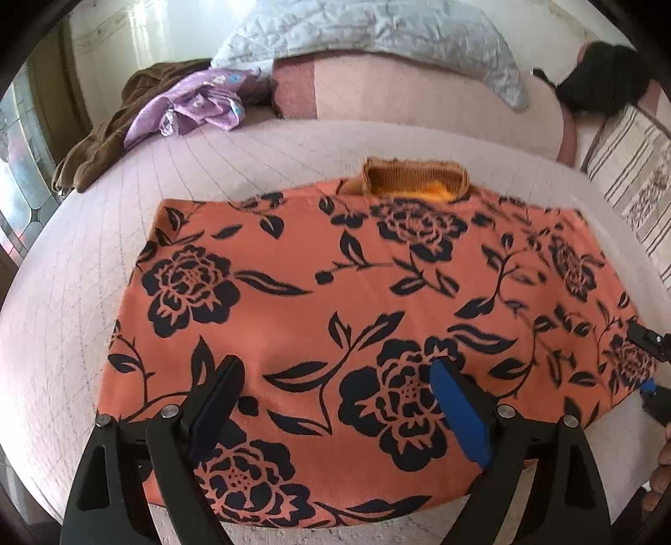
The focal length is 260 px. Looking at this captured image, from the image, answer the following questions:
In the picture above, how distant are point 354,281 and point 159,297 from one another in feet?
0.43

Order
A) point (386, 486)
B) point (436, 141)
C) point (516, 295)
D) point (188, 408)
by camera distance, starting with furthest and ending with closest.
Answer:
point (436, 141), point (516, 295), point (386, 486), point (188, 408)

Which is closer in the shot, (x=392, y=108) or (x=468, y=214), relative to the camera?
(x=468, y=214)

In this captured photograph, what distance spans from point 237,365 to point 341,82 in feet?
1.75

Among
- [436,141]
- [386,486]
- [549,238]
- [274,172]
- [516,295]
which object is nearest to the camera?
[386,486]

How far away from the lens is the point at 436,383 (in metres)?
0.10

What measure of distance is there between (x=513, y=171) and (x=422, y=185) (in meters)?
0.25

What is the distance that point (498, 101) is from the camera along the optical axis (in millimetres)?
370

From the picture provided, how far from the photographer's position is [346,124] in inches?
16.21

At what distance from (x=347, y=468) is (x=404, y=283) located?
0.367ft

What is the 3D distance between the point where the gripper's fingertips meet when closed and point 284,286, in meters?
0.05

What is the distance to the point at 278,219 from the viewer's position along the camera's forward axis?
0.20 meters

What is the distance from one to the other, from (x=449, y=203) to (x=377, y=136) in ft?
0.78

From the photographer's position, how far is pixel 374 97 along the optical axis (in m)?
0.41

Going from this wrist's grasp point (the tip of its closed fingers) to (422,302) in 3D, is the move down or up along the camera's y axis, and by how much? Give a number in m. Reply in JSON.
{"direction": "up", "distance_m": 0.026}

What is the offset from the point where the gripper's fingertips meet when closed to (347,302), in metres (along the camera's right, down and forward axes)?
(0.008, -0.026, 0.021)

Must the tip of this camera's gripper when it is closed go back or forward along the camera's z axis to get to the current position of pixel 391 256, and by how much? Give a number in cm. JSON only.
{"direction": "forward", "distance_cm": 4.2}

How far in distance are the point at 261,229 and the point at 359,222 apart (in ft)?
0.25

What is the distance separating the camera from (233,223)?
19.4cm

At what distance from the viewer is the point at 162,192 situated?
274 millimetres

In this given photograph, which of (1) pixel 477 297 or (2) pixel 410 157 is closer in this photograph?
(1) pixel 477 297

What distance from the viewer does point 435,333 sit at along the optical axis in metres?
0.14

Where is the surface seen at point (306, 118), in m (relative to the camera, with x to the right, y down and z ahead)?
(-0.058, -0.356, 0.455)

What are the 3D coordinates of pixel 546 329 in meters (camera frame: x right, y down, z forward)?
(0.146, 0.029, 0.132)

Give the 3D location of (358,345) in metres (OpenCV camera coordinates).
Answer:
(0.013, 0.031, 0.136)

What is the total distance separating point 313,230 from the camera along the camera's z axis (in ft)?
0.62

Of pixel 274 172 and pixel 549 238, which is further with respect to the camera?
pixel 274 172
